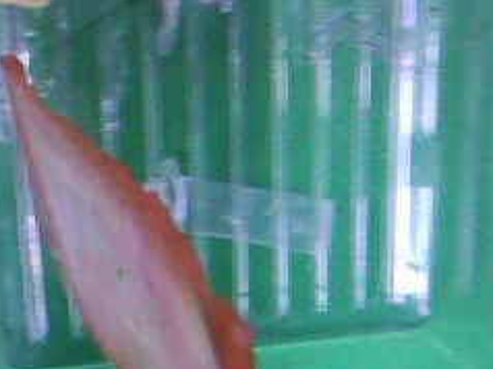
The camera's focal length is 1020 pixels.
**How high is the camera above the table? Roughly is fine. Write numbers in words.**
Two hundred sixty-two millimetres

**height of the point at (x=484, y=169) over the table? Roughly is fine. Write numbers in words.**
Zero millimetres

